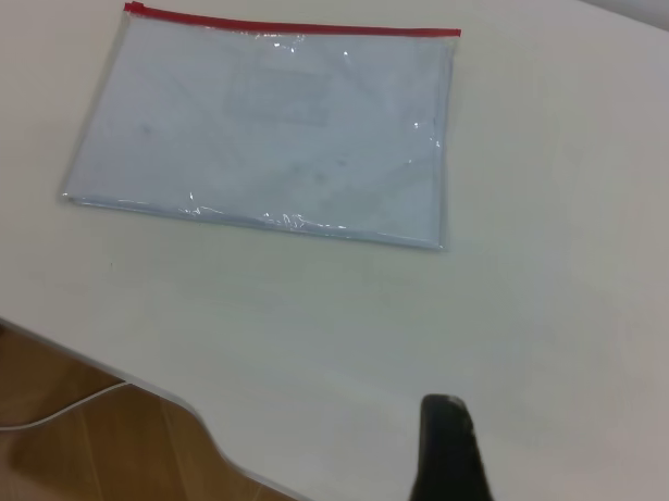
the spot at pixel (73, 397) rearward offset from the spot at pixel (138, 15) - 53.3 cm
the bag at (274, 128) z distance from camera - 59.0 cm
